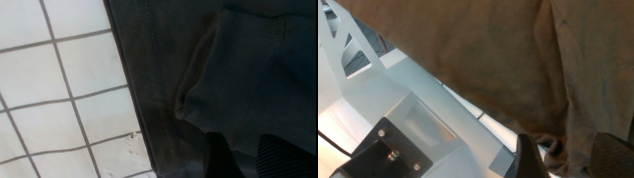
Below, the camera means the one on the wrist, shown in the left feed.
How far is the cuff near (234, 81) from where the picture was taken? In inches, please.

6.3 in

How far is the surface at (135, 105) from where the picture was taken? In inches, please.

6.6 in

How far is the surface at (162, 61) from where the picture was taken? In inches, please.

6.1 in

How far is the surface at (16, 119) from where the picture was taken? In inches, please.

6.4 in

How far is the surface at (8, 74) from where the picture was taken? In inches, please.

5.9 in

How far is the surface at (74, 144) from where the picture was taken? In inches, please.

6.8 in

